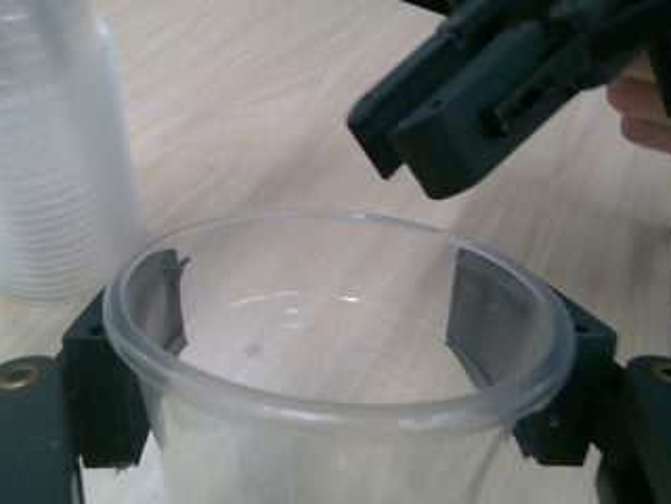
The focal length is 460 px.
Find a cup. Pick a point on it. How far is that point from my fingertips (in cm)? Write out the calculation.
Where the fingertips would meet: at (311, 282), depth: about 11.4 cm
Cup: at (342, 343), depth: about 17.5 cm
Forward = object depth - fingertip depth = 17.5 - 11.4 = 6.1 cm
Right of the fingertips: about 1.7 cm
Down from the fingertips: about 2.7 cm
Total distance = sqrt(forward^2 + right^2 + down^2) = sqrt(6.1^2 + 1.7^2 + 2.7^2) = 6.9 cm
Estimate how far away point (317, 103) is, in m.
0.31
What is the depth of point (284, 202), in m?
0.24
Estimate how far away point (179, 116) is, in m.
0.28
